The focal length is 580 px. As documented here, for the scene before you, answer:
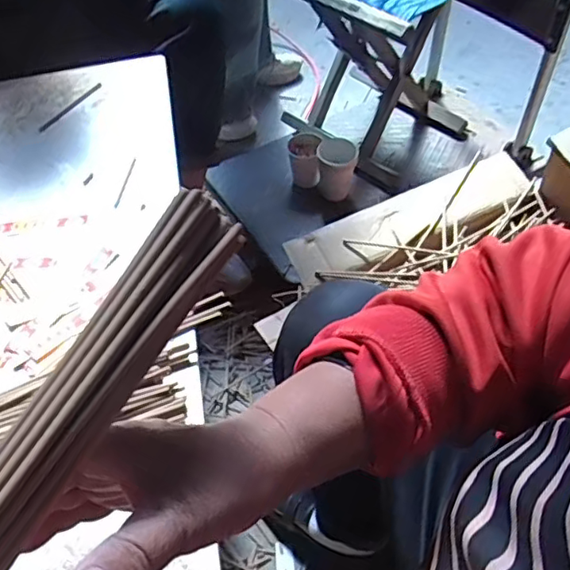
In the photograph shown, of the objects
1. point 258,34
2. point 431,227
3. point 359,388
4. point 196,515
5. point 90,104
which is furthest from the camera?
point 258,34

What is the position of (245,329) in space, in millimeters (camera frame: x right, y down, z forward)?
(-73, 83, 1065)

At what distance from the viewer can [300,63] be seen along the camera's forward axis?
1.57 metres

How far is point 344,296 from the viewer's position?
21.95 inches

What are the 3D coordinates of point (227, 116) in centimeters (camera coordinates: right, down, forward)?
(-13.3, -38.3, 135.4)

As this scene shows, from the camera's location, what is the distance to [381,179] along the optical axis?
3.714 ft

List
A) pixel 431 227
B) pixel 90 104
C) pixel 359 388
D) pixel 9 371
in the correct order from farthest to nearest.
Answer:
pixel 431 227, pixel 90 104, pixel 9 371, pixel 359 388

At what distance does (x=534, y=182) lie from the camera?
3.075ft

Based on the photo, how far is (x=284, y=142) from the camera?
115.9 cm

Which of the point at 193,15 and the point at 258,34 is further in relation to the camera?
the point at 258,34

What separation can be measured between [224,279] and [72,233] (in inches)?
18.23

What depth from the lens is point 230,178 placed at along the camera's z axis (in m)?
1.16

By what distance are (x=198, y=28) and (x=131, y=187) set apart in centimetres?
36.4

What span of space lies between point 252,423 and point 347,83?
1295mm

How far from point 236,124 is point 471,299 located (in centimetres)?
113.4

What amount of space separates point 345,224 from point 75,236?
0.41 meters

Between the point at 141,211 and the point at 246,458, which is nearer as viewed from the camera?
the point at 246,458

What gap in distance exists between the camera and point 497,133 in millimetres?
1203

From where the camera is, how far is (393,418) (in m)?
0.29

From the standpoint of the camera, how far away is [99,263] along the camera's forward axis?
604 millimetres

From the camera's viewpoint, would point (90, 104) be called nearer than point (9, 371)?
No

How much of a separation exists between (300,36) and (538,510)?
160.5 cm

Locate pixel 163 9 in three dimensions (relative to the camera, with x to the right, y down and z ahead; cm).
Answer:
(-18.7, -42.1, 91.8)
